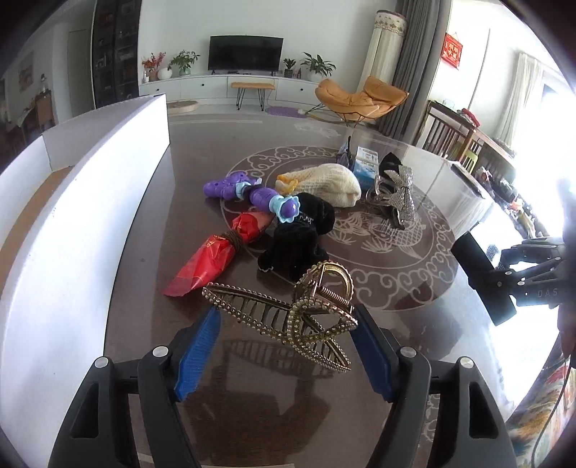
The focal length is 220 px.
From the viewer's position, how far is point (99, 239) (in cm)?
13.4

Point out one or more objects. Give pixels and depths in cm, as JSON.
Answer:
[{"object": "table", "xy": [396, 288], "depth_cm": 20.2}]

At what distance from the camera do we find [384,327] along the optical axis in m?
0.172

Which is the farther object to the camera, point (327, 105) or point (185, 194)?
point (327, 105)

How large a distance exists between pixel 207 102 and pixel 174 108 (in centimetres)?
47.4

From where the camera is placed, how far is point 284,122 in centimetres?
47.6

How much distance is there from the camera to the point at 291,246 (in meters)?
0.169

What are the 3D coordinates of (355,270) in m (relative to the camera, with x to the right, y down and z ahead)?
(0.072, 0.020, 0.209)

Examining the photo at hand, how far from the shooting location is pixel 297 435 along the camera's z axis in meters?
0.110

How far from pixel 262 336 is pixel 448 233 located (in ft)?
1.069

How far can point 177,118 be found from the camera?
1.457ft

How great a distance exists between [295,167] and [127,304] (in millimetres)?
287

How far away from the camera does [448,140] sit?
1.635 meters

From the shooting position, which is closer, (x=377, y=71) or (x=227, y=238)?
(x=227, y=238)

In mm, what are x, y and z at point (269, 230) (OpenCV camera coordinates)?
(-13, -20, 226)

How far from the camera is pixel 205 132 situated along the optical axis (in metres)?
0.386

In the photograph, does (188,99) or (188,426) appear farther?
(188,99)

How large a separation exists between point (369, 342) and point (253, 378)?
90mm
